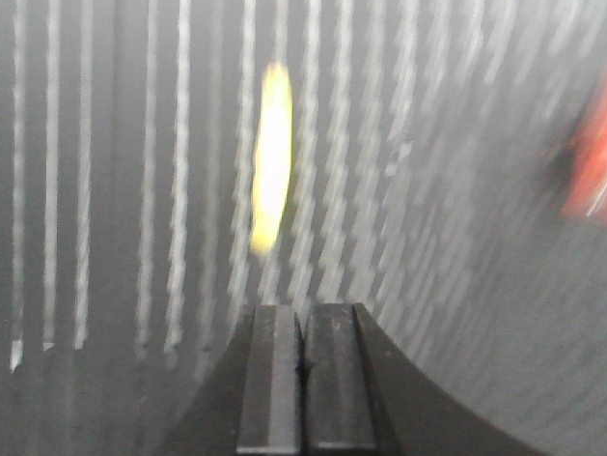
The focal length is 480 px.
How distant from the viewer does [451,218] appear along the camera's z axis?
0.862ft

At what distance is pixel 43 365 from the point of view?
0.878 feet

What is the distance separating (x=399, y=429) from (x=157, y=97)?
225 mm

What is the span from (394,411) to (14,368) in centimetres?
26.4

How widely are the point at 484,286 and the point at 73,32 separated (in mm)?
258

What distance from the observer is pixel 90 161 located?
0.834 feet

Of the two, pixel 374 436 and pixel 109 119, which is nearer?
pixel 374 436

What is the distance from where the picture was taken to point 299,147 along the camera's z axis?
0.834 ft

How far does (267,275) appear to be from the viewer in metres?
0.264

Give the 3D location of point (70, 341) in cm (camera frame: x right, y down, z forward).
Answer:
(-12.6, 6.2, 26.6)

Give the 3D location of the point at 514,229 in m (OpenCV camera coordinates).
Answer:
(0.116, 0.001, 0.266)

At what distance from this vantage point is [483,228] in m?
0.265

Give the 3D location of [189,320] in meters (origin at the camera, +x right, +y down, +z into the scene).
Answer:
(-0.063, 0.051, 0.267)

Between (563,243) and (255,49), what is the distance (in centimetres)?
19.8

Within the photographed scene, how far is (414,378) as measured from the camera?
0.263 feet

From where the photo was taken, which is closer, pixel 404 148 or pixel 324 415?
pixel 324 415

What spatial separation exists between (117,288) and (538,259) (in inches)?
9.14

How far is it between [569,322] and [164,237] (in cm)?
23.2

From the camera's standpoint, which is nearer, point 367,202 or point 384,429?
point 384,429

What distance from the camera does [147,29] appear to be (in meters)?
0.246

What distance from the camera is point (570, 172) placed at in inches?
10.22
